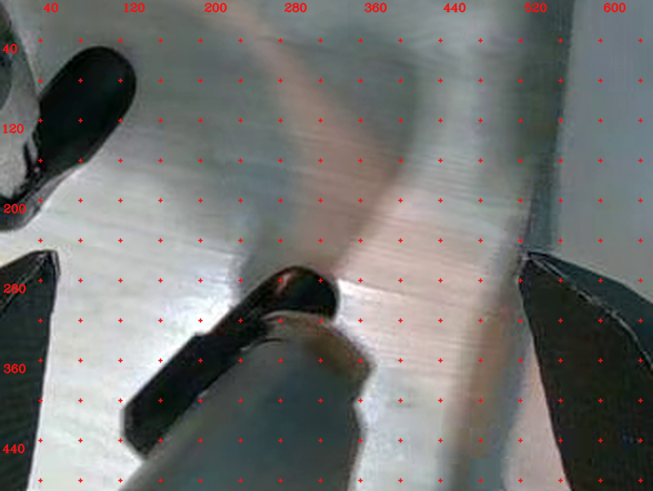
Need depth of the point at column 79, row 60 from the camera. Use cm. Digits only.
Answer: 59.9
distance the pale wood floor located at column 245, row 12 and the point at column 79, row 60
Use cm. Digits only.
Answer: 14.6
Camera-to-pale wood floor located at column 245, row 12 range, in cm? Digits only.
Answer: 63.7
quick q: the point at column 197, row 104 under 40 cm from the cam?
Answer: no
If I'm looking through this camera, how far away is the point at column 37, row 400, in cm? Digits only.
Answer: 10.0
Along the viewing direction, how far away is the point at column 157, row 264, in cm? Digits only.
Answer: 65.8
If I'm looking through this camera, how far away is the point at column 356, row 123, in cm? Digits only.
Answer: 65.3
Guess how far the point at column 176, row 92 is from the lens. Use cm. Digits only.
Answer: 64.5
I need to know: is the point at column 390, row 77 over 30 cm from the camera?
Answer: yes
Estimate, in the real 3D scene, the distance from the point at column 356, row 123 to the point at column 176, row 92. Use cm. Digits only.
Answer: 15.5
